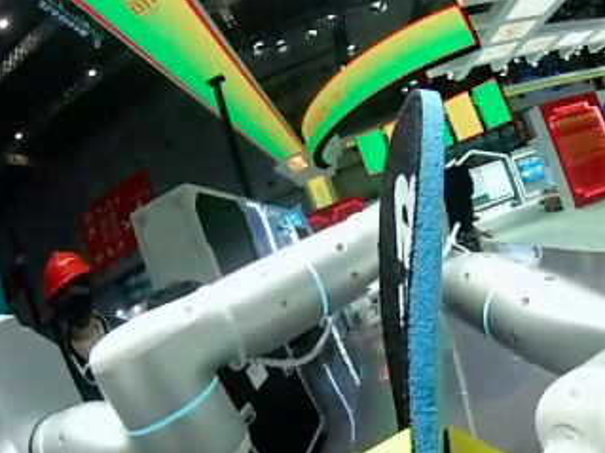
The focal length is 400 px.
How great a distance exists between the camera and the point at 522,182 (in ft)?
26.241

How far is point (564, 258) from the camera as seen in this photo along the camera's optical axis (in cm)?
430.9

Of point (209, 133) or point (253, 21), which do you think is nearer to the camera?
point (253, 21)

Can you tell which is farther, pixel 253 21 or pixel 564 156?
pixel 253 21

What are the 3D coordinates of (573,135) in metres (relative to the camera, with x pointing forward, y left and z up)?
(6.717, -5.319, 2.090)

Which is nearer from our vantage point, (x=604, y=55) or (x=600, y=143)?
(x=600, y=143)

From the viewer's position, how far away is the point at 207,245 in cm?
525.2

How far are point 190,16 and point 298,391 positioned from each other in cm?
601.7

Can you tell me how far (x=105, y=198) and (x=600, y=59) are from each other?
37.792 ft

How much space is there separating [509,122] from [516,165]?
1.024 m

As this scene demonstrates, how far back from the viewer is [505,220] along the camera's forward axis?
26.645 ft

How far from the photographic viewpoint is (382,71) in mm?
7425

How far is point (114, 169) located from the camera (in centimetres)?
804.1

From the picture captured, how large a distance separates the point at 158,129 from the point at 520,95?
8.150 m

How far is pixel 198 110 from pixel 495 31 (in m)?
6.579

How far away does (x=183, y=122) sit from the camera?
27.587ft

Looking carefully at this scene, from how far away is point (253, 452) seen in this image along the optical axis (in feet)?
6.498

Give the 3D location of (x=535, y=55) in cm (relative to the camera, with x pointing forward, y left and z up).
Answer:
(763.3, -500.2, 423.2)

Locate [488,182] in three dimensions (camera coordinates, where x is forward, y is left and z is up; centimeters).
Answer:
(838.1, -412.4, 108.0)

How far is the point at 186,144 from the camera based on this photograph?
8.349 metres

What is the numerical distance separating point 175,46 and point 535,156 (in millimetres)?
7716
